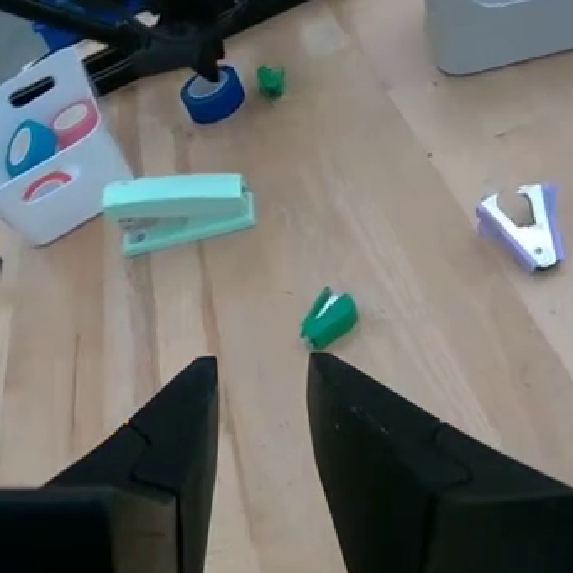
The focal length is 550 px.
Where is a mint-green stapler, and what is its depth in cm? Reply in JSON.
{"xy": [173, 210], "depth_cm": 43.0}
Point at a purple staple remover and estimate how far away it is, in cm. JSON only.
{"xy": [531, 242], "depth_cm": 32.3}
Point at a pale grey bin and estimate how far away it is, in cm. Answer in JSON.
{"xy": [501, 19], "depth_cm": 39.8}
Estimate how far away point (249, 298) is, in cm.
39.9
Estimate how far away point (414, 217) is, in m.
0.384
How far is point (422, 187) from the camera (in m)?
0.396
